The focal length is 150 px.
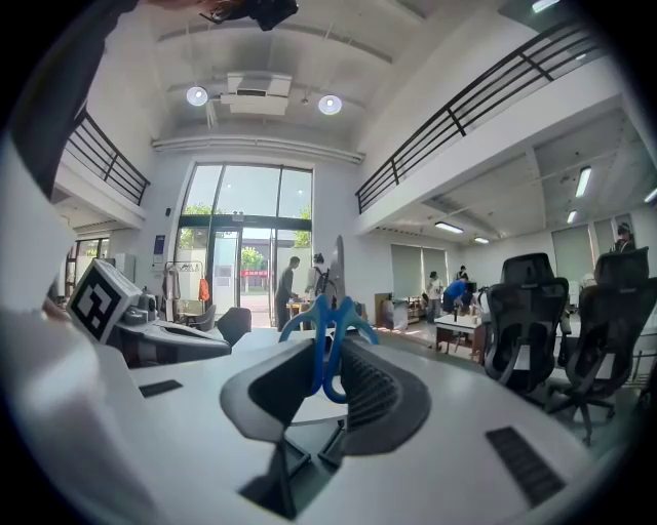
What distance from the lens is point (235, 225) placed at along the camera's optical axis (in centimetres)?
348.7

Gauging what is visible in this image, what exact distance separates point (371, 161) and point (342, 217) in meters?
1.814

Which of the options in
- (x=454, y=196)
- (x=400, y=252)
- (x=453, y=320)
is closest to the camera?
(x=453, y=320)

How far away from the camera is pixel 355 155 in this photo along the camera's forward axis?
4074 millimetres

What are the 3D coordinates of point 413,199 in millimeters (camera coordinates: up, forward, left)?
(1106, 2337, -1376)

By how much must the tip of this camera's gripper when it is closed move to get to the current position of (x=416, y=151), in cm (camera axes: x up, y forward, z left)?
(219.7, 222.0, -159.9)

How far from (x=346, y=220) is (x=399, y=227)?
162.5 centimetres

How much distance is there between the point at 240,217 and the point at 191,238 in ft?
4.599

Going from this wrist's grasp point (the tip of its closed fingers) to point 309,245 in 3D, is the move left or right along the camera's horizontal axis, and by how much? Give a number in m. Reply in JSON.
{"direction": "left", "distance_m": 0.586}

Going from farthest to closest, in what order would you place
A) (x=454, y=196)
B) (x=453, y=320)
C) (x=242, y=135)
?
1. (x=242, y=135)
2. (x=454, y=196)
3. (x=453, y=320)

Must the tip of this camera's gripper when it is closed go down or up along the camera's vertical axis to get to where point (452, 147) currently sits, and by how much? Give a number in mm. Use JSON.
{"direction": "up", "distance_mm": 1673}

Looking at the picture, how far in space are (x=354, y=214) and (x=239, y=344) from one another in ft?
13.802

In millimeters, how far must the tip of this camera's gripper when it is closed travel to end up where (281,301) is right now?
2704

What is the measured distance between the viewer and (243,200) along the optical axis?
3639 mm

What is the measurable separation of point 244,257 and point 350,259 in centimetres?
272.4

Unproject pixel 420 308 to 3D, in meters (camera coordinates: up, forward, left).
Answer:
(-1.497, 4.807, -3.039)

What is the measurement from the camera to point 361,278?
4175 mm

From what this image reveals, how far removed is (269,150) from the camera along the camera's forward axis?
3.641 m

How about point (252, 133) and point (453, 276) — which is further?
point (453, 276)

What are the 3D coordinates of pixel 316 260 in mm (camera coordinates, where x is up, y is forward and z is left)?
(60, 2540, 249)

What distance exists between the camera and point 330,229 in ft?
13.233

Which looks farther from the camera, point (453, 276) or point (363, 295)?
point (453, 276)

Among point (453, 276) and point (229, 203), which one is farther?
point (453, 276)

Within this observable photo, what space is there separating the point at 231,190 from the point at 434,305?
657.7 cm

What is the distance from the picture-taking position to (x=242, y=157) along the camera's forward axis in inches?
137.33

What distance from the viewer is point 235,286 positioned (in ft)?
11.205

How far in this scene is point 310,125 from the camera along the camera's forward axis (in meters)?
3.755
